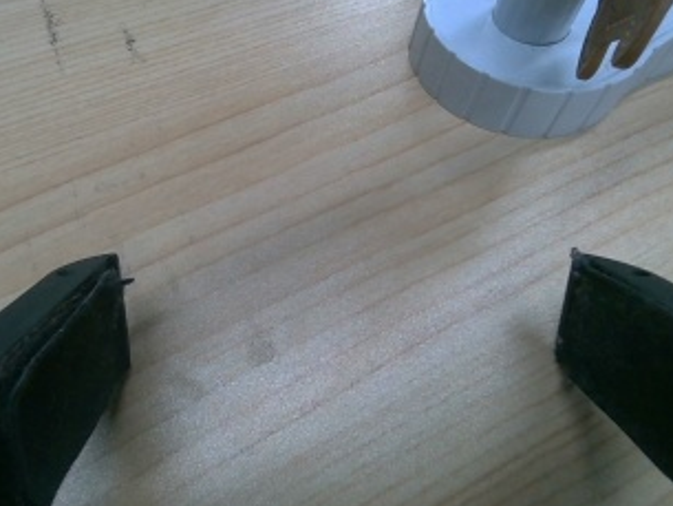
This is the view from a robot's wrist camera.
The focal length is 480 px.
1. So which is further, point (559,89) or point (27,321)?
point (559,89)
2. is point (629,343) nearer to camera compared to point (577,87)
yes
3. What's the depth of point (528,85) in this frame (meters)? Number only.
0.116
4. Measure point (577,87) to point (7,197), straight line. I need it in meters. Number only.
0.138
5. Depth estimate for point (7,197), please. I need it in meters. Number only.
0.108
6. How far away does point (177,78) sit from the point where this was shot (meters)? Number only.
0.129
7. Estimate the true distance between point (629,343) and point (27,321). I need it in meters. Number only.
0.086
